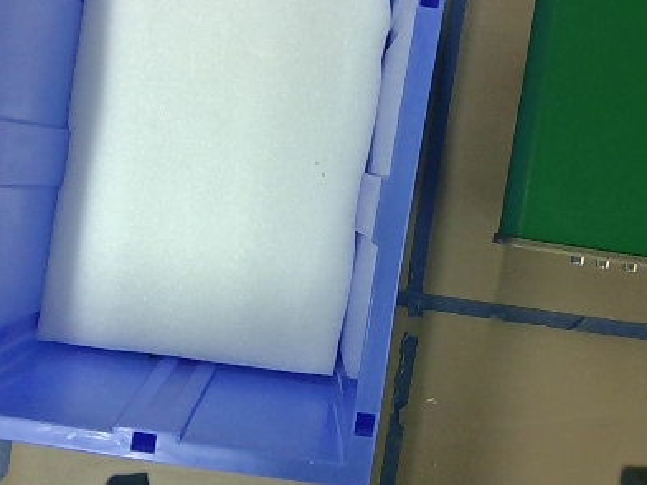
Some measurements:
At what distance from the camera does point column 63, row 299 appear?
approx. 430 mm
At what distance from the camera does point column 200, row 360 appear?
approx. 437 mm
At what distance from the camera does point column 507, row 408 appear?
approx. 476 mm
